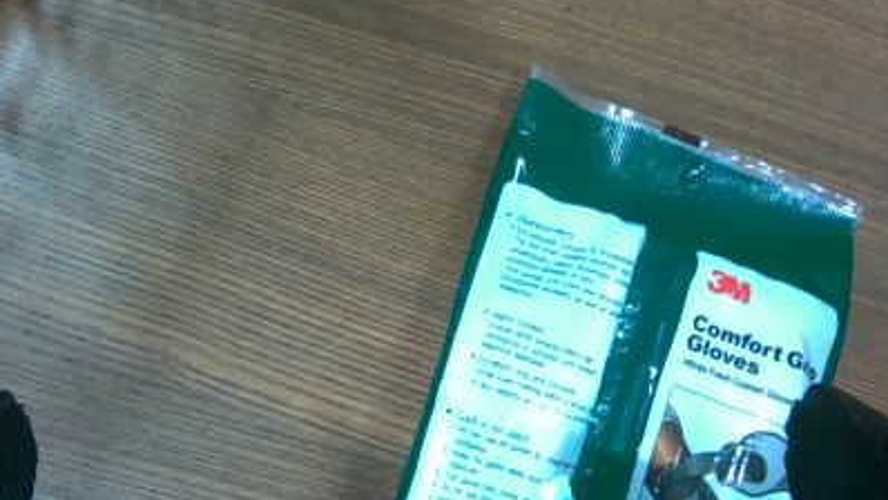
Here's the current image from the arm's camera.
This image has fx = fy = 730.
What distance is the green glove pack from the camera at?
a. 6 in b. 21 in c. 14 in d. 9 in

d. 9 in

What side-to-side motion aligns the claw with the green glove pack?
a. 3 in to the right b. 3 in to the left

a. 3 in to the right

